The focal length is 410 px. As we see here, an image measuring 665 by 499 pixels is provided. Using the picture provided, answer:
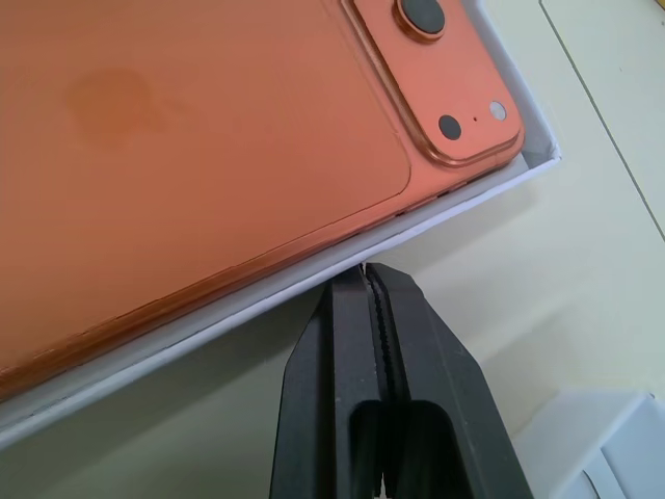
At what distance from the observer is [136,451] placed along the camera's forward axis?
8.2cm

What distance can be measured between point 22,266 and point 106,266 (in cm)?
1.3

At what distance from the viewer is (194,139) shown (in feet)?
0.260

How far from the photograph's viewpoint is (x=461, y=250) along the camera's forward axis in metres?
0.122

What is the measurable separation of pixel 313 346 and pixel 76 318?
39mm

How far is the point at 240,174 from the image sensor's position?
80 millimetres

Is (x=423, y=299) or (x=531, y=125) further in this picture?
(x=531, y=125)

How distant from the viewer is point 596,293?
13.8cm

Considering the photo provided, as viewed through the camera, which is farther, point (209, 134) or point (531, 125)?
point (531, 125)

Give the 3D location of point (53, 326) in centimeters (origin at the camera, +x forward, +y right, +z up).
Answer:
(6.5, -4.4, -1.3)

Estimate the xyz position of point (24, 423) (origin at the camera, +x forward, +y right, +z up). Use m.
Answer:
(0.065, -0.049, -0.028)

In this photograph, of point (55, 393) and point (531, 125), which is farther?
point (531, 125)

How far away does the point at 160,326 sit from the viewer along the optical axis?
0.073 m

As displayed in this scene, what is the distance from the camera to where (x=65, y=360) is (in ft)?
0.215

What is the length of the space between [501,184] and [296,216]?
0.063 m

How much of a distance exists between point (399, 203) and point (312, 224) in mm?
22

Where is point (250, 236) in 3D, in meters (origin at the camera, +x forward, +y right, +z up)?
(0.078, -0.014, 0.002)

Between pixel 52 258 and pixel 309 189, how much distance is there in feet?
0.155

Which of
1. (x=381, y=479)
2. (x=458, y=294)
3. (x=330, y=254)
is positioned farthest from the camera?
(x=458, y=294)

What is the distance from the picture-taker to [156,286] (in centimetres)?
7.1

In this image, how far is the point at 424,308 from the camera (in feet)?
0.245

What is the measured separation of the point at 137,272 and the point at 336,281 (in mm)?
36

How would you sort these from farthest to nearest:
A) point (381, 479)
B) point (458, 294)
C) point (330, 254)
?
1. point (458, 294)
2. point (330, 254)
3. point (381, 479)
